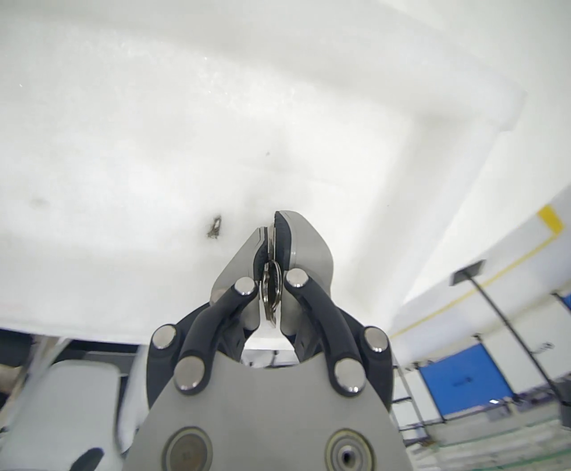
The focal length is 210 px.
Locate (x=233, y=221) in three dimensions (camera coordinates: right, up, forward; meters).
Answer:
(-0.036, 0.006, 0.192)

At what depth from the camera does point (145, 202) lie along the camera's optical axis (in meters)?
0.168

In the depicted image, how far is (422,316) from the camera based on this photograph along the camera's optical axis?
7.588 ft

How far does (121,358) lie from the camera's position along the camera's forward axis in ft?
1.685

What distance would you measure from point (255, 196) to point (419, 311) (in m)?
2.709

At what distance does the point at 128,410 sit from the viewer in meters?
0.424

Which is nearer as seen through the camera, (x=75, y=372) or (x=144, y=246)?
(x=144, y=246)

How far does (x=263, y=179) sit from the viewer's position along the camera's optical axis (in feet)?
0.549

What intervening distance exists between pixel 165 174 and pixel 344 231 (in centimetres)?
16.9

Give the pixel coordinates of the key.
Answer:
(270, 293)

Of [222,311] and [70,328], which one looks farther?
[70,328]

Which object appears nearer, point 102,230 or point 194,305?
point 102,230

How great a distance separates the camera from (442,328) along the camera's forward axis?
270.7cm

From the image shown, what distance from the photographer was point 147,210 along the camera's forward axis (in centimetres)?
17.3

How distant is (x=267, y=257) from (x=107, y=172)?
12.9 centimetres

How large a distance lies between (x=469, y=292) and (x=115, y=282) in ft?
9.630

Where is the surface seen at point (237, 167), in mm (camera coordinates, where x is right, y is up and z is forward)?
(-27, 45, 157)

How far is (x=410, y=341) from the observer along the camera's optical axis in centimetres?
286.5
